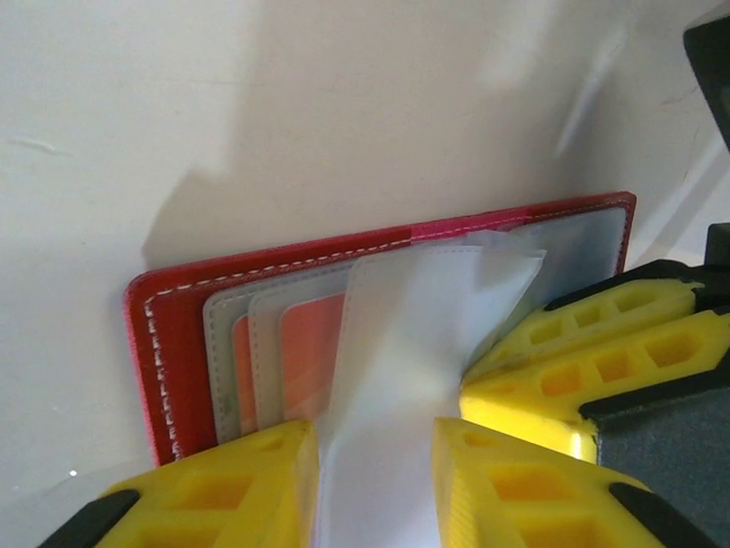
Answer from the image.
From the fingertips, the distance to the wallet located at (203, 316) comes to 43 millimetres.
